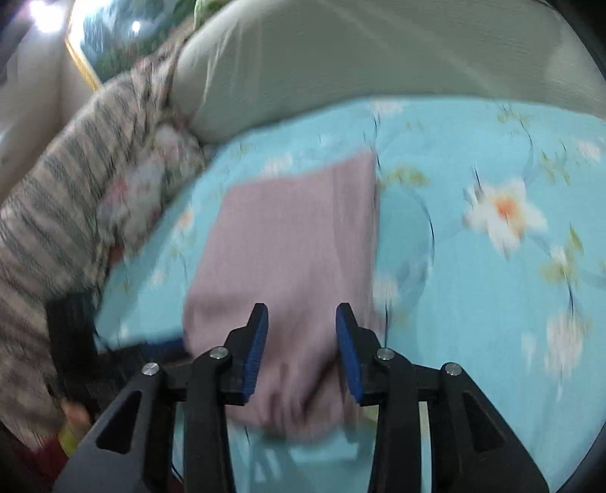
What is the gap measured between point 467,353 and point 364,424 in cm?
10.4

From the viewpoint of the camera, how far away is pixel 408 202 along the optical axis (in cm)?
27.4

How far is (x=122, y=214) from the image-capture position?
19.49 inches

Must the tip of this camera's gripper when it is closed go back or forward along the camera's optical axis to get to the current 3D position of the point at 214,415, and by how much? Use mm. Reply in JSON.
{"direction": "back", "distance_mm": 78}

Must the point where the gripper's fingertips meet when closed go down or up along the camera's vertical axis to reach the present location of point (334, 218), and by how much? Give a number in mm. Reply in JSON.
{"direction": "up", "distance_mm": 70}

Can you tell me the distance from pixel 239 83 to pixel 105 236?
21.56 inches

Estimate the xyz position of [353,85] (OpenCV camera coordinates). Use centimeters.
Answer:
(11.1, -33.8, 38.4)

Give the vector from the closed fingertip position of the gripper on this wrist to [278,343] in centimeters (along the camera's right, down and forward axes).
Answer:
(-2.0, 4.6, 6.3)

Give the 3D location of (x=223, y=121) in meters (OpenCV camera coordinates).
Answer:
(-0.215, -0.360, 0.555)

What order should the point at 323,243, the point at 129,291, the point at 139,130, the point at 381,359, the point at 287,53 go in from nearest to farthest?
1. the point at 381,359
2. the point at 323,243
3. the point at 287,53
4. the point at 129,291
5. the point at 139,130

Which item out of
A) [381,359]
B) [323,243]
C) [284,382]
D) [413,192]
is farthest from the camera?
[413,192]

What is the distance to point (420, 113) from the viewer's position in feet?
1.09

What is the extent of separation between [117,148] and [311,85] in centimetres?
55.9

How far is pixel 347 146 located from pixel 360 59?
0.20 meters

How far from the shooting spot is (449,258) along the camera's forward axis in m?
0.21

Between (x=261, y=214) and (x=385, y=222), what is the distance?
0.517ft

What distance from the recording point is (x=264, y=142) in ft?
1.62

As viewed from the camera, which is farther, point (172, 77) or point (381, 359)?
point (172, 77)

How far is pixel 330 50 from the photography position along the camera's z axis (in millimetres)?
332

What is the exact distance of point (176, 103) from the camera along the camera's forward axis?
526mm

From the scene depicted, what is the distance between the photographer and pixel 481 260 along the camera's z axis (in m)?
0.19

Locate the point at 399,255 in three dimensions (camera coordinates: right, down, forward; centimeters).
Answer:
(10.9, 0.6, 23.9)

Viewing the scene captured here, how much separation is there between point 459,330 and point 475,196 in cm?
17.5

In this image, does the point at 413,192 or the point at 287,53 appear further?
the point at 287,53

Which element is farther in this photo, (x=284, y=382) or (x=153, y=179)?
(x=153, y=179)

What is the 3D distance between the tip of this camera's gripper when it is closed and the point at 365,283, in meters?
0.09

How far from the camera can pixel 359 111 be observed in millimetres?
393
